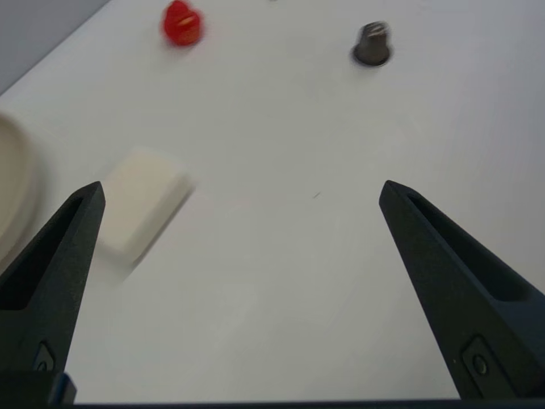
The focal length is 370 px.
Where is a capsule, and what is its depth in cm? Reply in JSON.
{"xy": [370, 44], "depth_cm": 31.9}
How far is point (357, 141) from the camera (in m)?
0.299
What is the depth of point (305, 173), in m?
0.296
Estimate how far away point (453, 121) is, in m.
0.287
